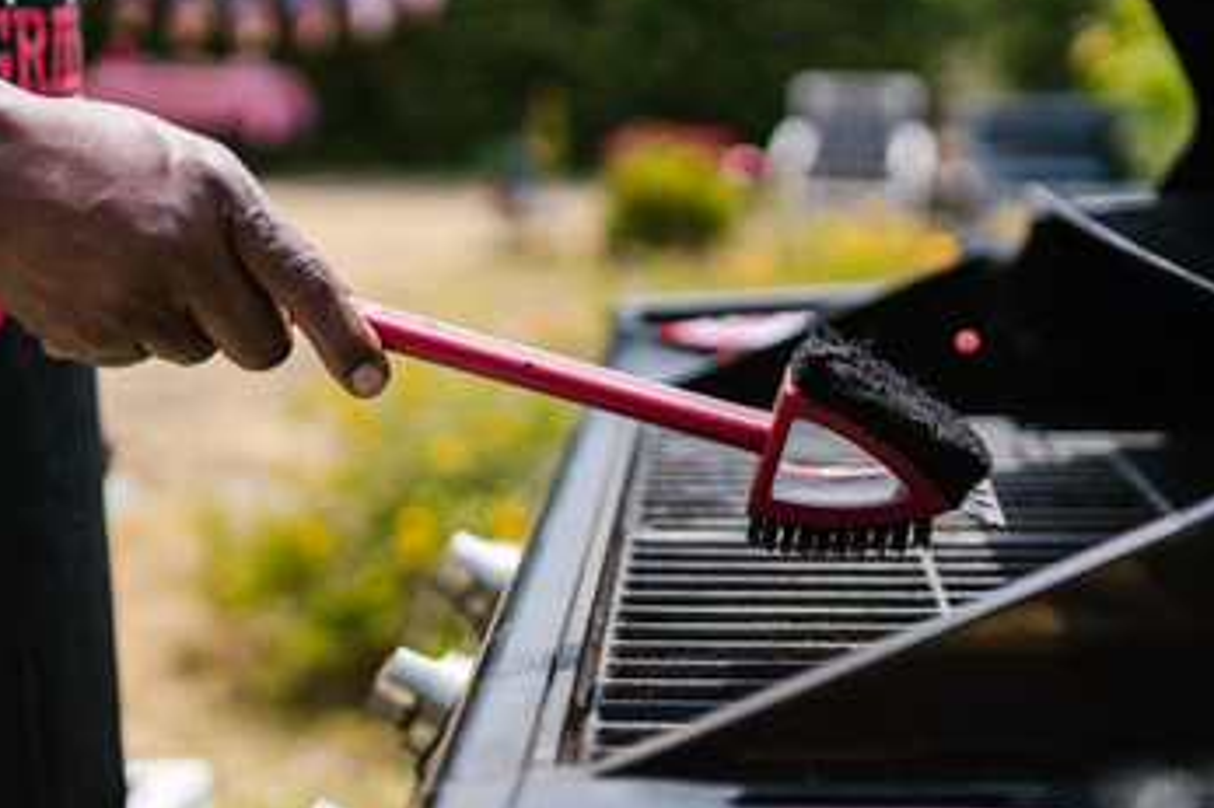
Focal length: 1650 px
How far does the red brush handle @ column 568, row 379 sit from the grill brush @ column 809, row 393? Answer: 101 millimetres
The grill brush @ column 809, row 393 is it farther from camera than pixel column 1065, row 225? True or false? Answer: false
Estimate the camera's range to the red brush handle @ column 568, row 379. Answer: 669 millimetres
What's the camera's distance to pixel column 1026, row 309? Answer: 998 millimetres
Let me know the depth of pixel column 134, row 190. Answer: 600 millimetres
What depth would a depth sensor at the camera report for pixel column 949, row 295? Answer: 983 millimetres
